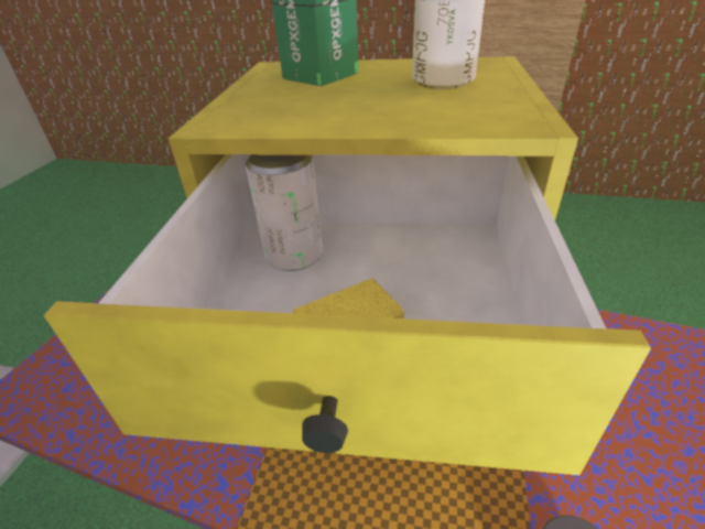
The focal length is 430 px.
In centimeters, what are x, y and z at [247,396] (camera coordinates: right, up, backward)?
(-6.7, -8.4, -27.5)

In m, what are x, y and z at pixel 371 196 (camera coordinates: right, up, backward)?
(0.023, 0.083, -0.522)

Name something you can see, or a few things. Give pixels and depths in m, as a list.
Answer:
- can (285, 208): 0.421 m

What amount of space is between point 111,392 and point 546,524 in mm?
441

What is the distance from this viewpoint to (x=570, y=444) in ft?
0.873

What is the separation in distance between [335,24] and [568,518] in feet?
2.003

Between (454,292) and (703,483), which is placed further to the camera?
(703,483)

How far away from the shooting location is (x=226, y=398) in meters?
0.279

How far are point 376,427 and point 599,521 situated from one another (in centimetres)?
45.5

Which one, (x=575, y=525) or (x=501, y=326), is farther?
(x=575, y=525)

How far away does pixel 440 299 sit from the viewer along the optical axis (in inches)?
16.78

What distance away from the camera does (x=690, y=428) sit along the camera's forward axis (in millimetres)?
637

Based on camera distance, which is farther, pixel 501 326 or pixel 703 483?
pixel 703 483

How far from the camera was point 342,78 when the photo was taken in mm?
554

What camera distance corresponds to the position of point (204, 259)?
1.391 feet

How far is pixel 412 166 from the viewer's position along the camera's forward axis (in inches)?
19.39

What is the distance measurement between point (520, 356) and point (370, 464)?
0.461 metres

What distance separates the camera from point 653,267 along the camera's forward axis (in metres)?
2.271
